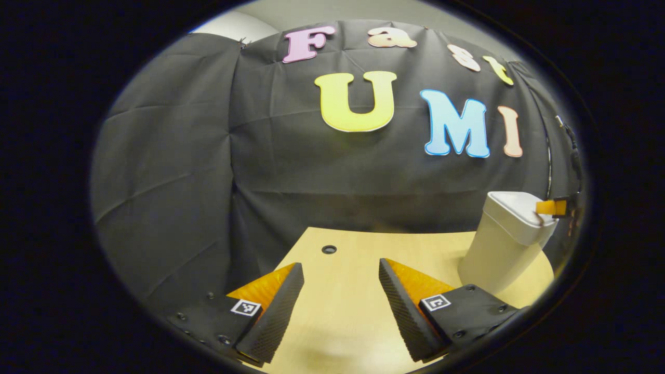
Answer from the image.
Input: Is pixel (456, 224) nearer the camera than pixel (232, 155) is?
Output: yep
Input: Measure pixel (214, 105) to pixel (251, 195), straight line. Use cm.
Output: 80.2
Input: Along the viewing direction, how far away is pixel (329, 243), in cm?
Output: 79.3
